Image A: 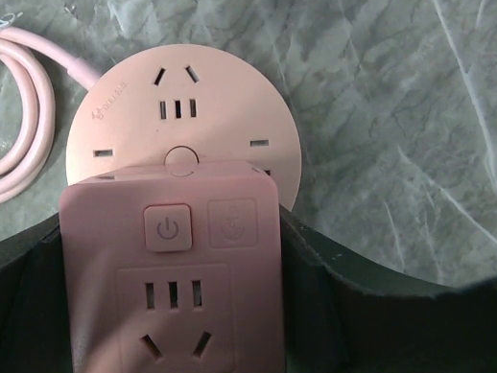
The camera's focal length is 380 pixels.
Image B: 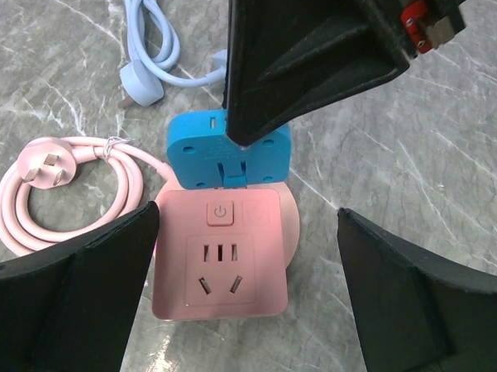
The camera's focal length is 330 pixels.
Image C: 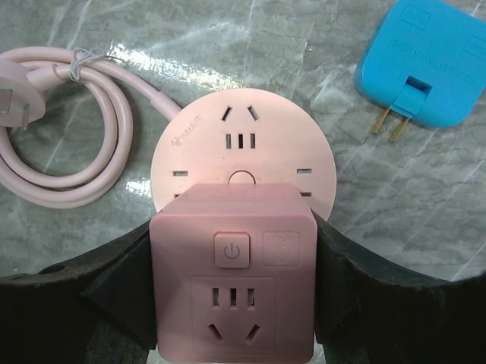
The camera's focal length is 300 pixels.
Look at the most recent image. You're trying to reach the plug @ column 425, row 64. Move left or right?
Pretty sure it's right.
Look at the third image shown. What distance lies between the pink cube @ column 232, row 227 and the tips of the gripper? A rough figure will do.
5 centimeters in a straight line.
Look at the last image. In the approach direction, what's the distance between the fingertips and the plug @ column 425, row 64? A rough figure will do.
The plug @ column 425, row 64 is 7 centimeters ahead.
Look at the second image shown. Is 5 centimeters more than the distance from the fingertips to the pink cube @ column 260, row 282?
Yes
